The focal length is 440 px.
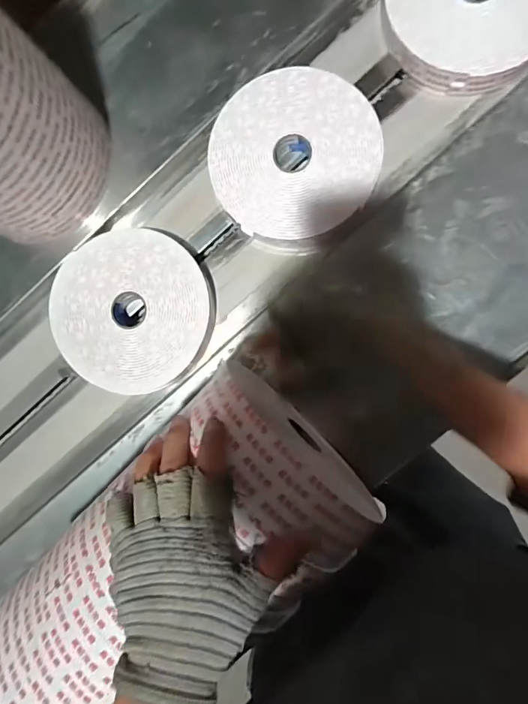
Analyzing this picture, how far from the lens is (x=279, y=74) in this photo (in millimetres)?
474

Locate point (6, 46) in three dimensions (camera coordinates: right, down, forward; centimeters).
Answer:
(-20.0, -23.7, 34.4)

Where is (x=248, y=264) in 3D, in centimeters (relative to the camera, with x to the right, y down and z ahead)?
(-1.8, -10.1, 51.3)

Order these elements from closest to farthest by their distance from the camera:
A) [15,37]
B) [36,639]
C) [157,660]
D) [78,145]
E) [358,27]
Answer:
[157,660], [36,639], [15,37], [78,145], [358,27]

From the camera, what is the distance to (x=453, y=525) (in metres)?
0.422

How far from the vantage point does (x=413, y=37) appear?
0.453 meters

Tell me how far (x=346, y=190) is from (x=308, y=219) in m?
0.050

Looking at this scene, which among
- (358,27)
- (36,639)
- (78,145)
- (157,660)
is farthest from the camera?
(358,27)

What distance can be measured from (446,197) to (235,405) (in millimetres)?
322

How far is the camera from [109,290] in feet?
1.630

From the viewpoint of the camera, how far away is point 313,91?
46.6 cm

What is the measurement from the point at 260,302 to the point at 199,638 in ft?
1.094

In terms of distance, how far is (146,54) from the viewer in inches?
19.38

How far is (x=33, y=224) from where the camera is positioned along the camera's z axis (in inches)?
18.09

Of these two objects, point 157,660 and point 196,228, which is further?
point 196,228

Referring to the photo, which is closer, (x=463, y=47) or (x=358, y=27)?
(x=463, y=47)

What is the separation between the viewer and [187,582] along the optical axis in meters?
0.267

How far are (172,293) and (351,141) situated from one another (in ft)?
0.814

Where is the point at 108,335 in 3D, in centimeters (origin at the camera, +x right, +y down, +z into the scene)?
(-17.3, -1.8, 49.4)

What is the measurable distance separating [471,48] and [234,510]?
0.496 m

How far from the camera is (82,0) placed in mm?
500

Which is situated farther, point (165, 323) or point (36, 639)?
point (165, 323)

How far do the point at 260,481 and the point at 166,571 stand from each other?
0.263 ft
